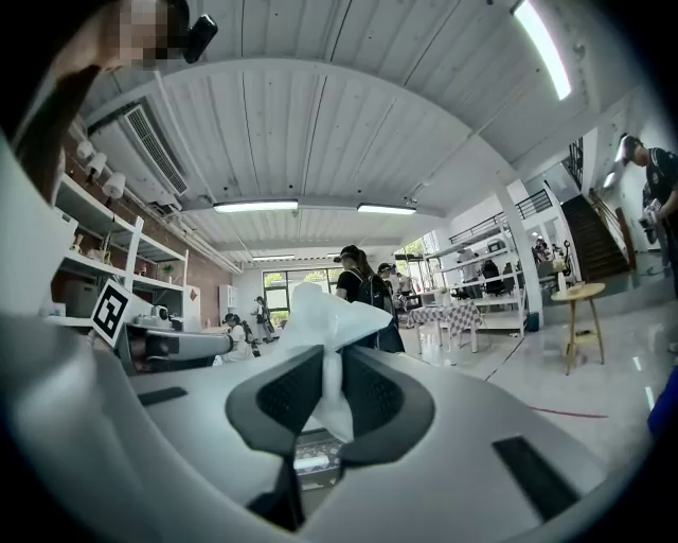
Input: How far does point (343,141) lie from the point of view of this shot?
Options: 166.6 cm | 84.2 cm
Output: 166.6 cm
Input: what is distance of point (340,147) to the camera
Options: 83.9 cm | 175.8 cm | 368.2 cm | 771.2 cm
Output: 175.8 cm
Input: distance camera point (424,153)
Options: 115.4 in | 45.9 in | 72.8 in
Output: 72.8 in
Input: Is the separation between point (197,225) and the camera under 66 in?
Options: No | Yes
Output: No
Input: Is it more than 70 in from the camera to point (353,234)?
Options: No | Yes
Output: Yes
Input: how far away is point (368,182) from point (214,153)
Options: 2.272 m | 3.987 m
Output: 2.272 m
